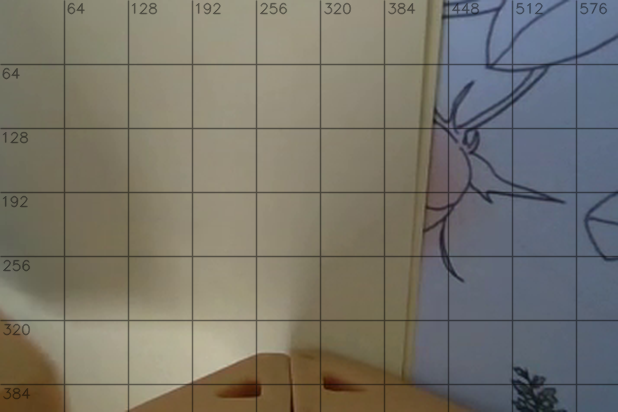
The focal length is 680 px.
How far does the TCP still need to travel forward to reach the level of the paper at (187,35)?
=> 16 millimetres
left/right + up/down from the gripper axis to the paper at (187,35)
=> Left: 14 millimetres, up: 45 millimetres
